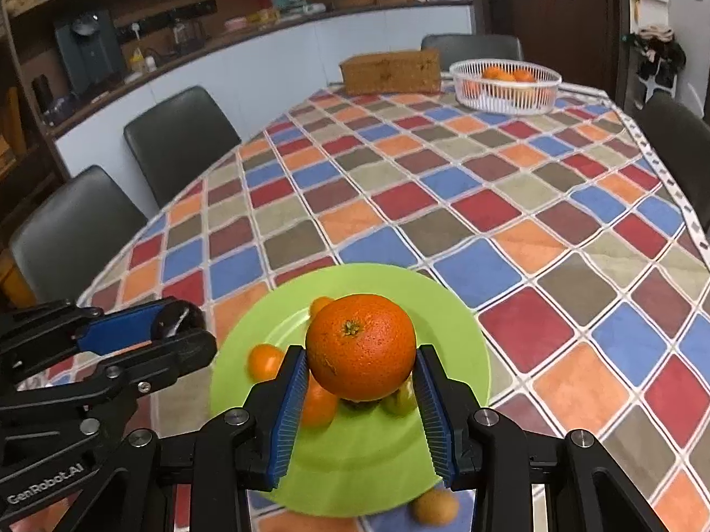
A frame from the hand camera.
The white basket at x=474, y=91 is where the large orange at x=360, y=344 has to end up. Which way does it move, left or right? Answer: right
Okay, so there's the large orange at x=360, y=344. Is the white basket at x=474, y=91 farther from the camera than that, or closer? Answer: farther
Thinking about the green plate at x=369, y=463, would the large orange at x=360, y=344 need to go farther away from the camera or closer to the camera to end up in the same spot? Answer: farther
To head to the large orange at x=360, y=344, should the tan round fruit at x=435, y=507 move down or up in the image? Answer: up
In terms of distance from the camera, is the tan round fruit at x=435, y=507 closer or farther than the white basket at x=474, y=91? Answer: closer
Is the width of the large orange at x=360, y=344 greater than 0.07 meters? Answer: no
For moving the green plate at x=369, y=463 to the large orange at x=360, y=344, state the direction in the image: up or down. Answer: up
Looking at the frame, which way is the large orange at x=360, y=344 from the white basket at x=474, y=91, up or down? Answer: down
